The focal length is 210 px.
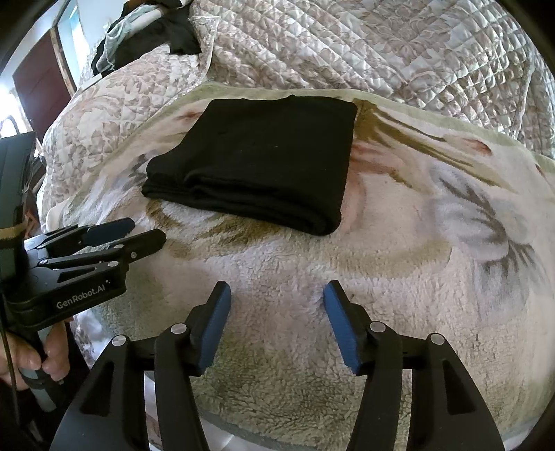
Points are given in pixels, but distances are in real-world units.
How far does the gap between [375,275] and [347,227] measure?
4.0 centimetres

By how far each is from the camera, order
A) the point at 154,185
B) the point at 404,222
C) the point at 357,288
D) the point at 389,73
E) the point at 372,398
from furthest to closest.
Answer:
the point at 389,73, the point at 154,185, the point at 404,222, the point at 357,288, the point at 372,398

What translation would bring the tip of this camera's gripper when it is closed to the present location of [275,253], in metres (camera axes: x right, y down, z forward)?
(-0.001, -0.023, 0.009)

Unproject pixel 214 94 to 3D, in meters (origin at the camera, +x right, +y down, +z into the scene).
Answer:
(-0.142, -0.319, 0.401)

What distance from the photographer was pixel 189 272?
13.9cm

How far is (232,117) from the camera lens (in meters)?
0.23

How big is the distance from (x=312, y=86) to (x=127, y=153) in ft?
1.29

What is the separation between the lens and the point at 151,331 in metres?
0.12

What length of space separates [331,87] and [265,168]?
36.8cm

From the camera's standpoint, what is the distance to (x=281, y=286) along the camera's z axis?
124 mm

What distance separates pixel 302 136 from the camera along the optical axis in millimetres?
169

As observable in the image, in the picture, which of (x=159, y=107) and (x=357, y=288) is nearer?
(x=357, y=288)

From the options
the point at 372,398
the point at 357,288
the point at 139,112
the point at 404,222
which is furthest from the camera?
the point at 139,112

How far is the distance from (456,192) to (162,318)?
0.27 metres

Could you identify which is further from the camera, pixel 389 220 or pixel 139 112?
pixel 139 112

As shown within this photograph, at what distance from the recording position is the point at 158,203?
7.77 inches

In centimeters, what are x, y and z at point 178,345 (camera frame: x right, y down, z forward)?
(-3.5, 4.1, 6.4)

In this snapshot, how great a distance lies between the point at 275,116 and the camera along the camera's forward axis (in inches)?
8.17

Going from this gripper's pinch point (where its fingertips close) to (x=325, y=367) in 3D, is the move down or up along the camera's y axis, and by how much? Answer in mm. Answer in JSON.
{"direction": "down", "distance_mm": 33}

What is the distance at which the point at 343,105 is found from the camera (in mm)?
207

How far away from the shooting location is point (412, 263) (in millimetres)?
118

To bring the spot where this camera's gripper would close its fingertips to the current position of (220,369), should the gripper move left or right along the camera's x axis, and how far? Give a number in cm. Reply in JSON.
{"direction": "left", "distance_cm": 3.1}

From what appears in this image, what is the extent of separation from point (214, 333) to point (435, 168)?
24.7 centimetres

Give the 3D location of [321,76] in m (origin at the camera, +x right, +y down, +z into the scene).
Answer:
(0.096, -0.331, 0.356)

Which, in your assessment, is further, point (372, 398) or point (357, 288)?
point (357, 288)

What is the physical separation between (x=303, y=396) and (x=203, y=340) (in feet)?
0.20

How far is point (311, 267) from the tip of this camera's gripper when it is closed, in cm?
2.6
